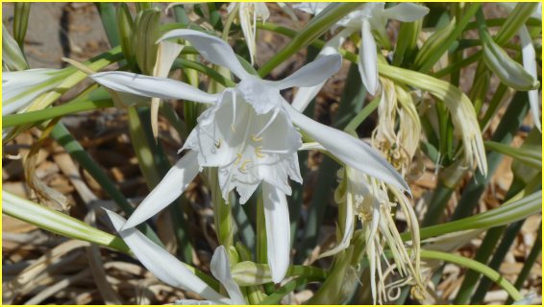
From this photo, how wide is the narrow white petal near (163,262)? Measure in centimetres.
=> about 0.8 cm
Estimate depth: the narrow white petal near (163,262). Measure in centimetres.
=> about 38.3 cm
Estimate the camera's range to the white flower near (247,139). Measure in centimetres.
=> about 38.8 cm
